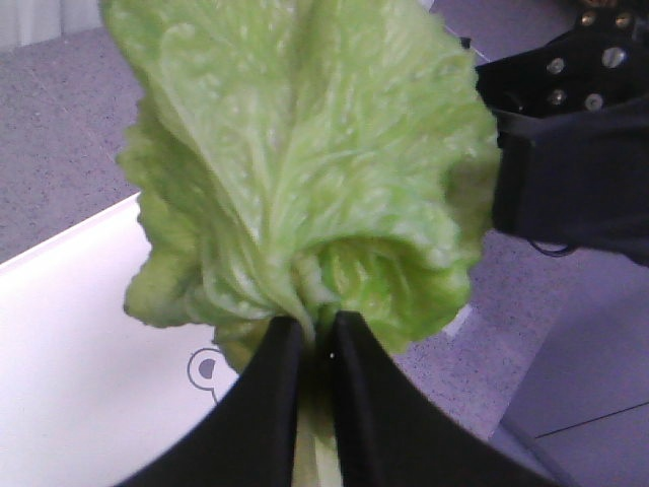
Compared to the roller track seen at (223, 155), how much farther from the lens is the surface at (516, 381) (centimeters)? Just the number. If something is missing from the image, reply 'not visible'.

not visible

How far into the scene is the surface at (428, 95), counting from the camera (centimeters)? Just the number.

12.1

